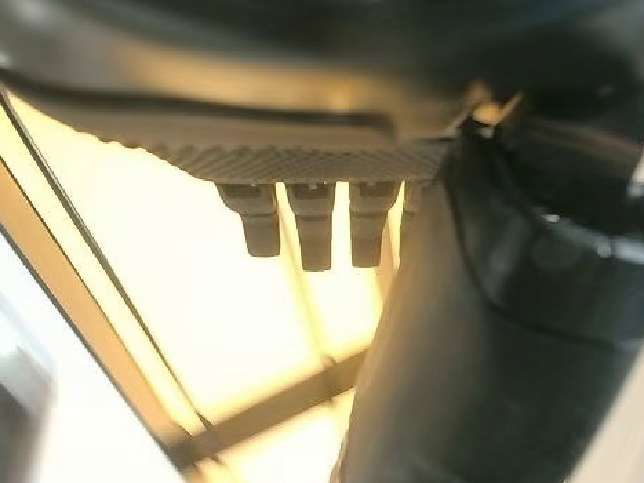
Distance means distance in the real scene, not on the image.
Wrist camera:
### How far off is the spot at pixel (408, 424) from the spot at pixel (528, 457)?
0.018 metres or so.

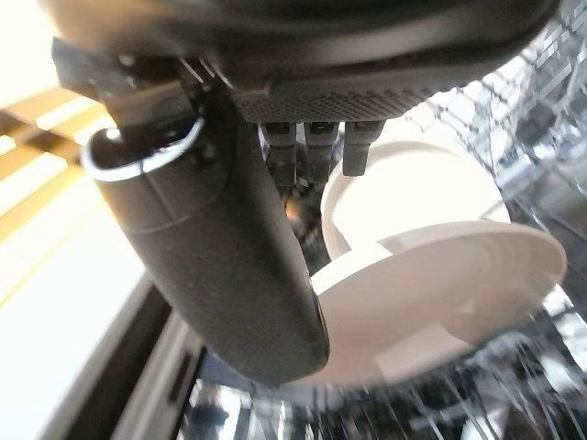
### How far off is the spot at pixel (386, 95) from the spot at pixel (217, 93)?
0.037 metres or so.

